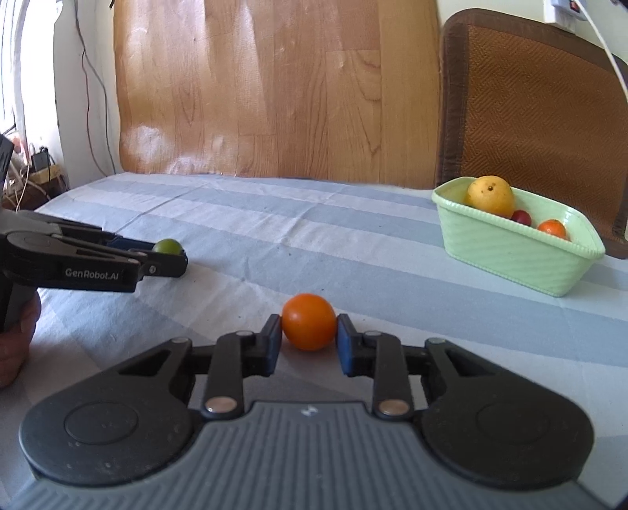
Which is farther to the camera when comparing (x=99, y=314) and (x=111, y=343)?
(x=99, y=314)

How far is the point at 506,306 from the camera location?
18.2cm

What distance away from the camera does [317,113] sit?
0.447 meters

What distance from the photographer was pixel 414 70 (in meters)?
0.352

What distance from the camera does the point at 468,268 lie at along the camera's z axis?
22.9cm

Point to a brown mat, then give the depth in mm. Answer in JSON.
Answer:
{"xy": [529, 110], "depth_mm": 292}

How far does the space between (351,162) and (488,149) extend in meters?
0.225

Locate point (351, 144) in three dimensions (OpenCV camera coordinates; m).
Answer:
(0.073, -0.175, 0.454)

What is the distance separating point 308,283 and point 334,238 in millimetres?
77

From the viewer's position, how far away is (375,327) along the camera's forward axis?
0.577 ft

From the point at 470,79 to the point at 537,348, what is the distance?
0.355 meters

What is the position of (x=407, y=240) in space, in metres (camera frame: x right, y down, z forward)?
(0.099, -0.012, 0.278)

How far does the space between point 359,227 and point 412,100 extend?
0.237 m

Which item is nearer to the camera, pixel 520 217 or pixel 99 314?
pixel 99 314

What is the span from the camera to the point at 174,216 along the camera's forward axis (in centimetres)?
34.5

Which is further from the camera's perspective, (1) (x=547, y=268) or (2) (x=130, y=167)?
(2) (x=130, y=167)

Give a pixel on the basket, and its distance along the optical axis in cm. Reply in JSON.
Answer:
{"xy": [510, 251], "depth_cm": 19.6}

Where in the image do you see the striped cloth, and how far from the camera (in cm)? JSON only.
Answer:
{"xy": [275, 235], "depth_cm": 28.9}

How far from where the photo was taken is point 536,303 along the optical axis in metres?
0.181

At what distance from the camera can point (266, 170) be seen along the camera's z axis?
1.729ft
